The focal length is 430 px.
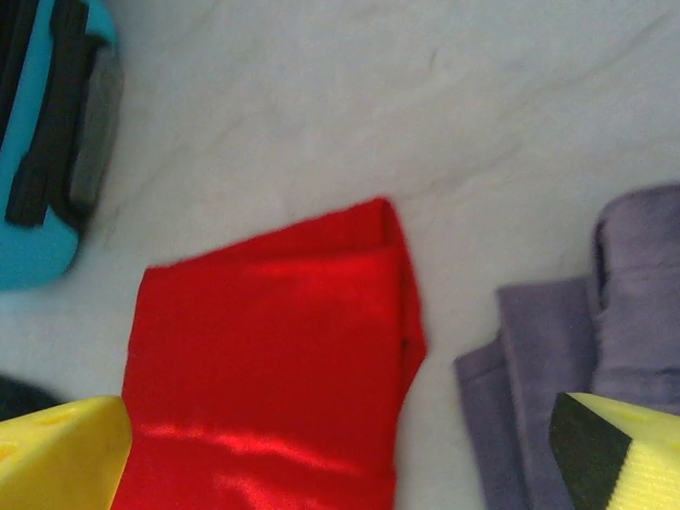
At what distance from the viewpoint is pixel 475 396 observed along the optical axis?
0.219 m

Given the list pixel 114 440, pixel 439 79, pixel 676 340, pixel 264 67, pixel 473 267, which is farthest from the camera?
pixel 264 67

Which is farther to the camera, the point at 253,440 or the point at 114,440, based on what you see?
the point at 253,440

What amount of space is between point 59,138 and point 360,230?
0.907 feet

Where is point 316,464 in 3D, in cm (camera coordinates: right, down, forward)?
(-1.3, 11.5, 23.2)

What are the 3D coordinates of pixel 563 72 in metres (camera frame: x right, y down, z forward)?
(0.127, -0.104, 0.243)

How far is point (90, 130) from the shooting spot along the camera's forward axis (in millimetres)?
382

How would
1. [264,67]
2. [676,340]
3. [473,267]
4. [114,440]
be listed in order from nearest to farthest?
[114,440]
[676,340]
[473,267]
[264,67]

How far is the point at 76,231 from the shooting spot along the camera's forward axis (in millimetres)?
375

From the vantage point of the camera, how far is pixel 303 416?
9.51 inches

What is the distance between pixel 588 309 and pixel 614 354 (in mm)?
27

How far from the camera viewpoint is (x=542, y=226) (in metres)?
0.229

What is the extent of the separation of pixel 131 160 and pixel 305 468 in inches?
12.43

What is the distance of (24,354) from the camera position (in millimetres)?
400

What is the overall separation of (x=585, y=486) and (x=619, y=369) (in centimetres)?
10.4

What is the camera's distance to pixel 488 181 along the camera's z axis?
0.247m

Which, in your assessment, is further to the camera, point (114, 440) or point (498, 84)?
point (498, 84)

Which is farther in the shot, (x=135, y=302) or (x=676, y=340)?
(x=135, y=302)

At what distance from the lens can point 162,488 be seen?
27.4 centimetres

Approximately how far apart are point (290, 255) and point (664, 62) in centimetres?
23.2

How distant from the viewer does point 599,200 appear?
0.723ft

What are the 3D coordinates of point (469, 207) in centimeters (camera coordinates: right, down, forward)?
(7.5, -2.7, 24.9)

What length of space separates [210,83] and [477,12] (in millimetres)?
224
